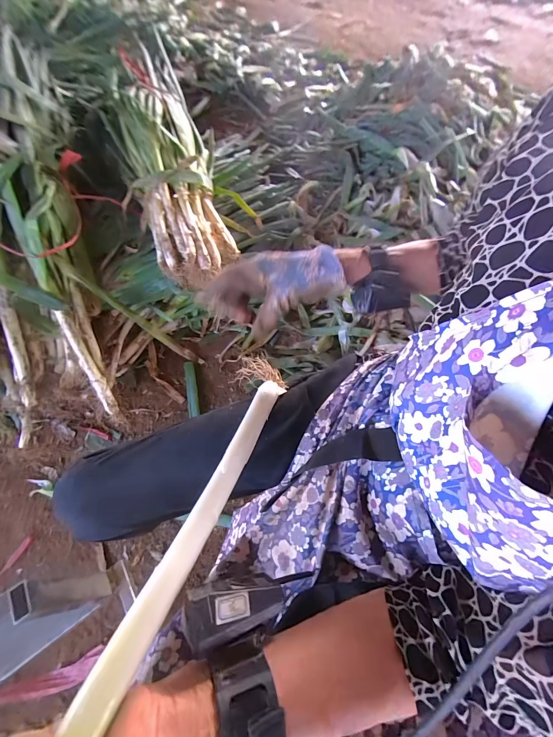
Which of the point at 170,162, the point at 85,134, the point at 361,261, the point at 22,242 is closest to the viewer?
the point at 361,261

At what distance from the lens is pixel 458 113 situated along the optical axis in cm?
99.5

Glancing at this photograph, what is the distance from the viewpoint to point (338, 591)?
0.919 ft

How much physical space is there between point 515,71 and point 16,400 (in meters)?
2.860

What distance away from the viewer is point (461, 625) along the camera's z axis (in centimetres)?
20.8

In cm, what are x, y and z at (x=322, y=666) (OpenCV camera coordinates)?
(3.2, 20.6, 20.3)

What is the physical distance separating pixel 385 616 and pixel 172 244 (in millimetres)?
770

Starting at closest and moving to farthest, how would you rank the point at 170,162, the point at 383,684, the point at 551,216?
the point at 551,216, the point at 383,684, the point at 170,162

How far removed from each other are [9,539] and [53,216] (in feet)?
2.448

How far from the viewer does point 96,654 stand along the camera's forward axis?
1.864 feet

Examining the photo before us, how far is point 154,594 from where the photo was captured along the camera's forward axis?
197mm

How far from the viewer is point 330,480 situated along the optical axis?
1.008 ft

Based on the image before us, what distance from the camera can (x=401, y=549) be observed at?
0.270 m

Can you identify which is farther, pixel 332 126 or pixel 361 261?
pixel 332 126

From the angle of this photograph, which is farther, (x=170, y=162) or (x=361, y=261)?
(x=170, y=162)

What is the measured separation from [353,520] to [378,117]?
1.303 m

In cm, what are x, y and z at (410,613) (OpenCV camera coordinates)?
(10.2, 18.8, 22.6)

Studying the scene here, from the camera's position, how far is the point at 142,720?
0.167 meters

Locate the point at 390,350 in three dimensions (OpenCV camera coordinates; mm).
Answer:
(288, -46, 745)

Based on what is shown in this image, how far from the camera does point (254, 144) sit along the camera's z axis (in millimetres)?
1401

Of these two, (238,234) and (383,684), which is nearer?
(383,684)

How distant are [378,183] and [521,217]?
0.951 m

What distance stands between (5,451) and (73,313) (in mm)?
384
